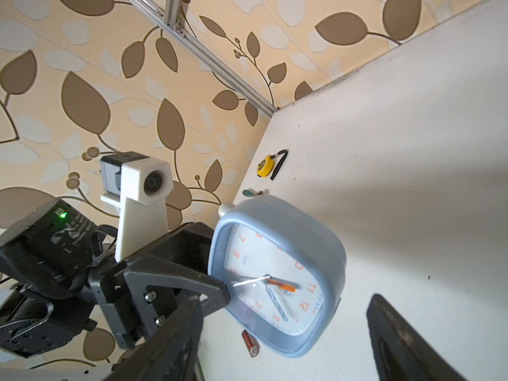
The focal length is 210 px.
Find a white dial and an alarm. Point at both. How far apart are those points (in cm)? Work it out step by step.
White dial: pixel (285, 298), depth ~ 14.7 cm
Alarm: pixel (278, 258), depth ~ 14.0 cm
Offset across the image ~ 2.8 cm
Depth offset = 14.7 - 14.0 = 0.7 cm
Total distance = sqrt(offset across the image**2 + depth offset**2) = sqrt(2.8**2 + 0.7**2) = 2.9 cm
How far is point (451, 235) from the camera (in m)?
0.22
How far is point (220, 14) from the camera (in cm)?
56.7
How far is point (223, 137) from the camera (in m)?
0.79
